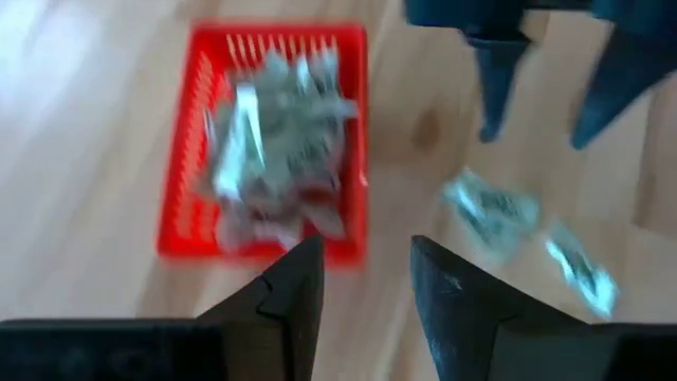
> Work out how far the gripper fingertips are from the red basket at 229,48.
19.2 cm.
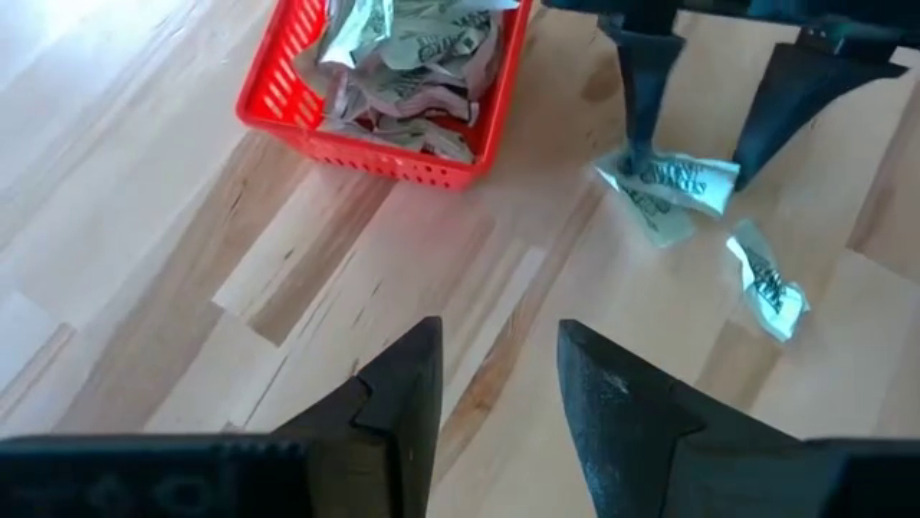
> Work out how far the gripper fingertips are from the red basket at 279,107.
17.2 cm.
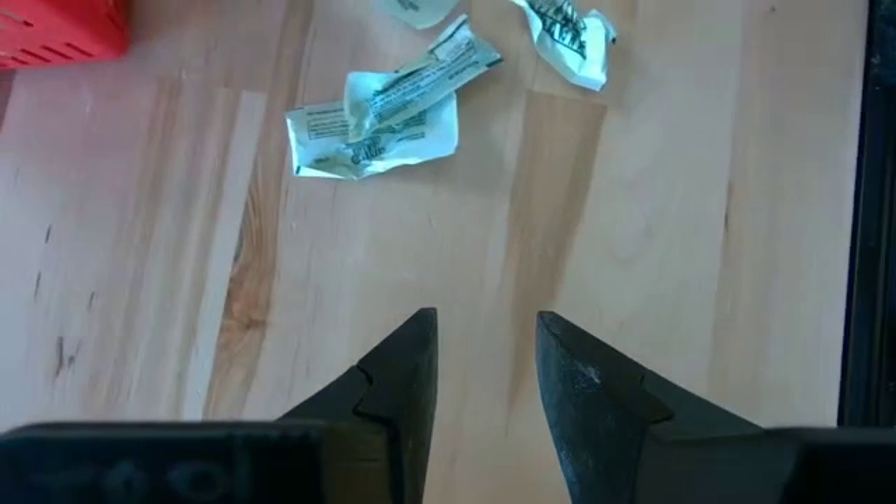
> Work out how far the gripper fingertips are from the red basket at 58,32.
16.5 cm.
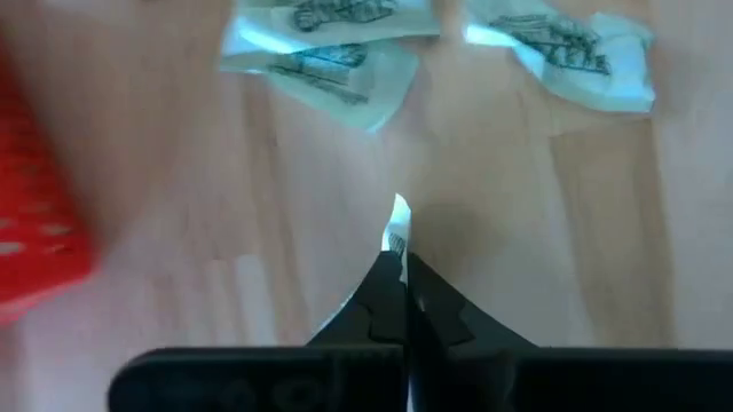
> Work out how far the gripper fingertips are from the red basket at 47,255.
10.1 cm.
